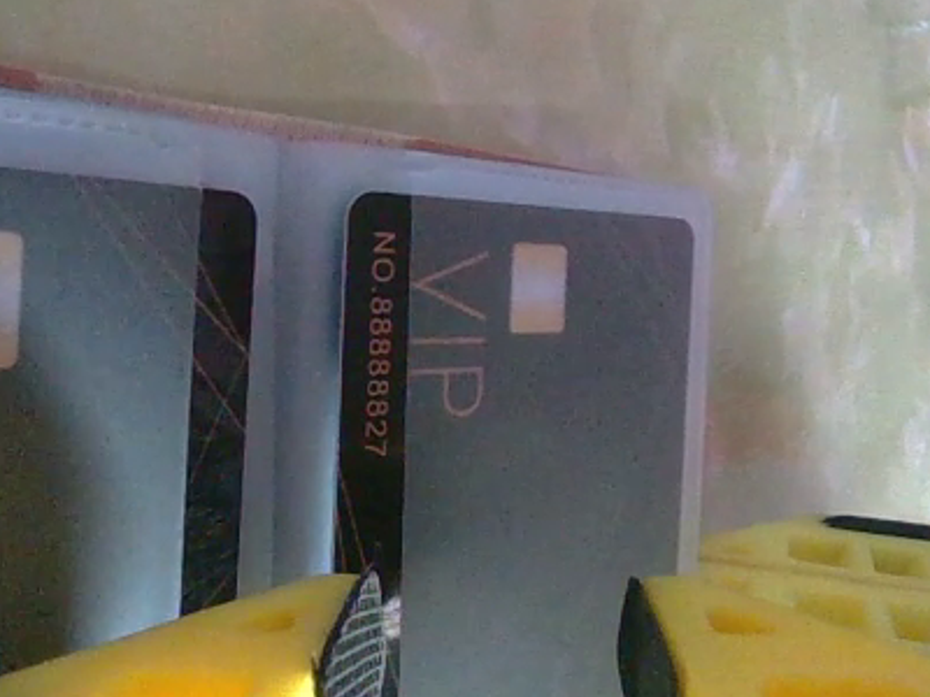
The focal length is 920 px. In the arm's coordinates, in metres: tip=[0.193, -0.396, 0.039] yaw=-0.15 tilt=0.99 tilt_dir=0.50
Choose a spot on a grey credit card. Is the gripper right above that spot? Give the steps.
Grey credit card: at (514, 335)
Where the gripper would land: (426, 544)
Error right in the picture ≈ 0.013 m
Error up in the picture ≈ 0.023 m
Picture right, in the arm's axes = (cos(yaw), sin(yaw)) = (cos(-0.15), sin(-0.15)) = (0.989, -0.149)
Picture up, in the arm's axes = (-sin(yaw), cos(yaw)) = (0.149, 0.989)
Move = error right * picture right + error up * picture up = 0.013 * (0.989, -0.149) + 0.023 * (0.149, 0.989) = (0.016, 0.021) m
Goal = tip + move = (0.193, -0.396) + (0.016, 0.021) = (0.209, -0.375) m
Distance to move = sqrt(0.016^2 + 0.021^2) = 0.026 m
Lined up (within 0.02 m)? 0.026 >= 0.02, so no
